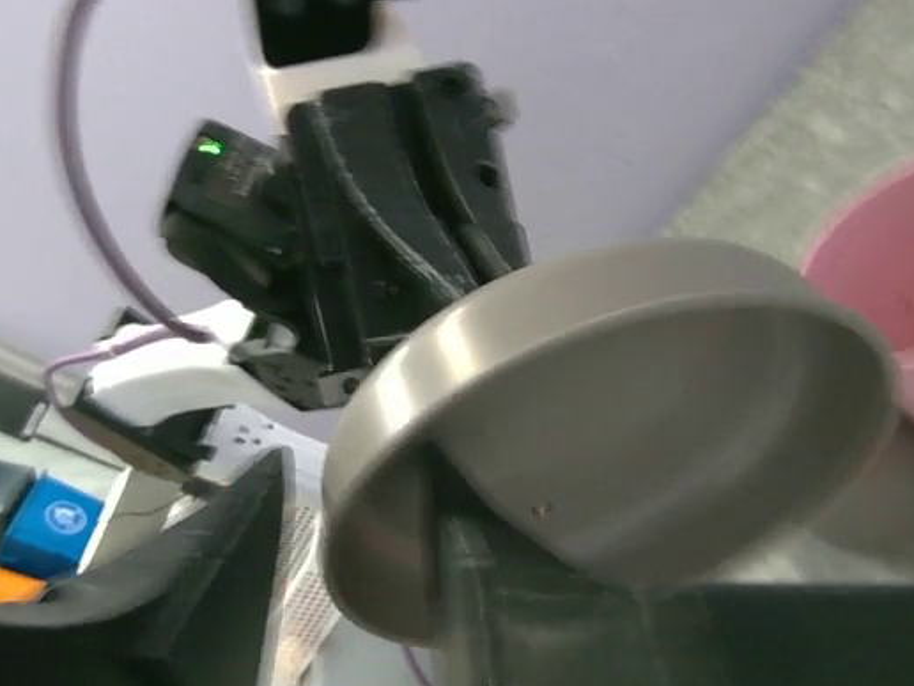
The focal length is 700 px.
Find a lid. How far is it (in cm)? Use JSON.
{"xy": [652, 405], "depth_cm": 15.2}
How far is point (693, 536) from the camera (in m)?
0.165
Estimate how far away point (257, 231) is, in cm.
28.5
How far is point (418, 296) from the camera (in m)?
0.209
